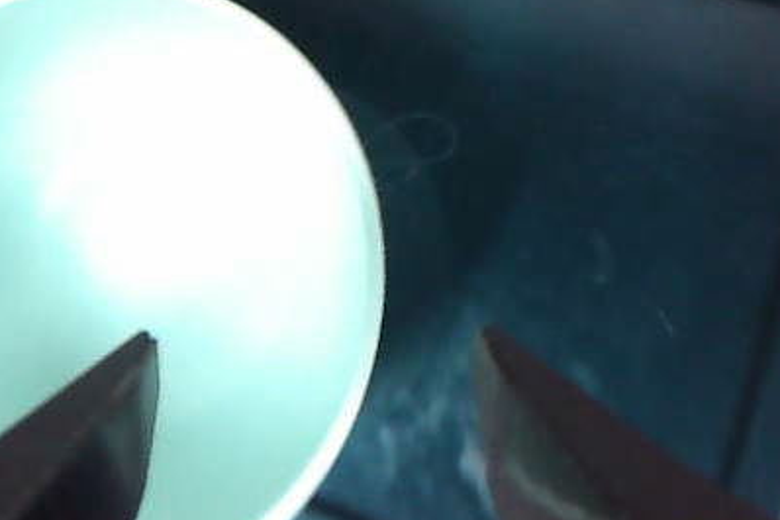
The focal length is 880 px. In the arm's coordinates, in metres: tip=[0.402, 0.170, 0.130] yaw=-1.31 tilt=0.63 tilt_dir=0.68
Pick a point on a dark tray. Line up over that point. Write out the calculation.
Dark tray: at (624, 124)
Going straight down, the gripper lands at: (375, 350)
Offset right in the picture ≈ 0.049 m
Offset up in the picture ≈ 0.050 m
Picture right, in the arm's axes = (cos(yaw), sin(yaw)) = (cos(-1.31), sin(-1.31)) = (0.258, -0.966)
Picture up, in the arm's axes = (-sin(yaw), cos(yaw)) = (0.966, 0.258)
Move = offset right × picture right + offset up × picture up = 0.049 × (0.258, -0.966) + 0.050 × (0.966, 0.258) = (0.061, -0.034) m
Goal = tip + move = (0.402, 0.170) + (0.061, -0.034) = (0.463, 0.136) m
Distance to move = √(0.061² + (-0.034)²) = 0.070 m
Lined up to begin with (within 0.02 m)? 0.070 ≥ 0.02, so no
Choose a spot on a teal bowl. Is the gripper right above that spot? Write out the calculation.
Teal bowl: at (97, 157)
Going straight down, the gripper lands at: (375, 350)
Offset right in the picture ≈ -0.082 m
Offset up in the picture ≈ 0.046 m
Picture right, in the arm's axes = (cos(yaw), sin(yaw)) = (cos(-1.31), sin(-1.31)) = (0.258, -0.966)
Picture up, in the arm's axes = (-sin(yaw), cos(yaw)) = (0.966, 0.258)
Move = offset right × picture right + offset up × picture up = -0.082 × (0.258, -0.966) + 0.046 × (0.966, 0.258) = (0.023, 0.091) m
Goal = tip + move = (0.402, 0.170) + (0.023, 0.091) = (0.425, 0.261) m
Distance to move = √(0.023² + 0.091²) = 0.094 m
Lined up (within 0.02 m)? 0.094 ≥ 0.02, so no
